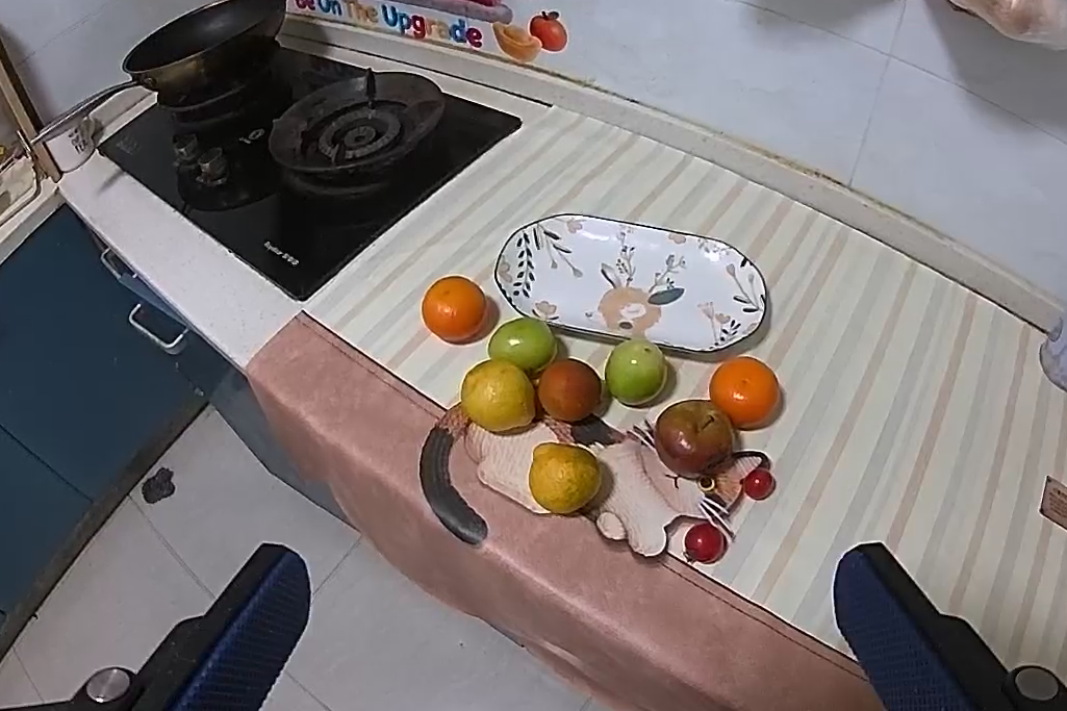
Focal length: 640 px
Query: The striped cloth at pixel (920, 431) is where the oval plate at pixel (574, 271) has to end up. Which way does it move, left or right?
a: right
b: left
Result: a
Query: On the image's horizontal axis, does the black gas stove at pixel (302, 228) fall left or right of the oval plate at pixel (574, 271)?
a: right
b: left
Result: b
Query: If the dark red apple at pixel (695, 431) were picked up and set down at the black gas stove at pixel (302, 228), which way would it have moved across the image: left or right?
a: right
b: left
Result: b
Query: With respect to the oval plate at pixel (574, 271), does the striped cloth at pixel (920, 431) appear down or up in the frame?
a: down
b: up
Result: a
Query: Is the dark red apple at pixel (695, 431) narrow enough to fit between fingers with a 30 mm opening?
a: Yes
b: No
Result: b
Query: To get the black gas stove at pixel (302, 228) to the dark red apple at pixel (695, 431), which way does it have to go in the frame: down or up?
a: down
b: up
Result: a
